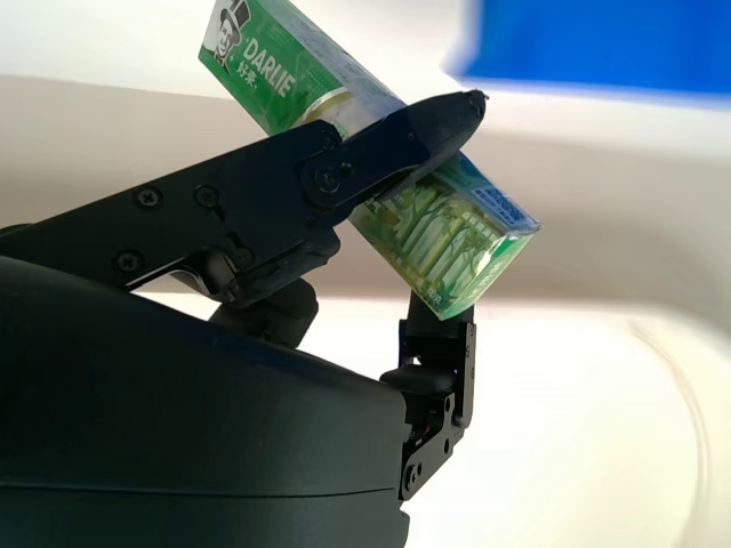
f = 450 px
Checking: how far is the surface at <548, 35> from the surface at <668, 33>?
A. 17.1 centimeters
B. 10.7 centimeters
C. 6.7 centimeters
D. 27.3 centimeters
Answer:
C
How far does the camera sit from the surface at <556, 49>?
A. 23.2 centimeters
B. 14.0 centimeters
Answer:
A
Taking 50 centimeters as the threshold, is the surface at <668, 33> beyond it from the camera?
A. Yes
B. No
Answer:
B
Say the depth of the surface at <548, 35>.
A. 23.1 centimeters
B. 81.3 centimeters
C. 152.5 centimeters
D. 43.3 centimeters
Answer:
A
